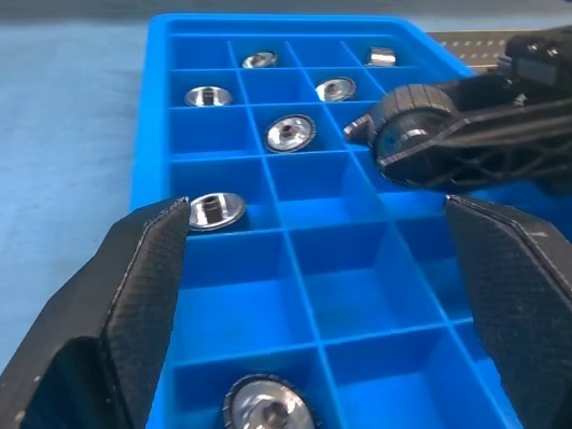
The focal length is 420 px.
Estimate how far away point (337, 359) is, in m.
0.157
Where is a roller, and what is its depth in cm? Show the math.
Pixel: (263, 407)
Edge pixels: (224, 401), (305, 401)
Size in pixels = 305 - 224 = 81 px
Physical size ≈ 2.7 cm
Distance from the camera = focal length · physical size / size in pixels = 420 · 2.7 / 81 = 14.0 cm
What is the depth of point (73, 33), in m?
0.453
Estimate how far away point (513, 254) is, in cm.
7.5
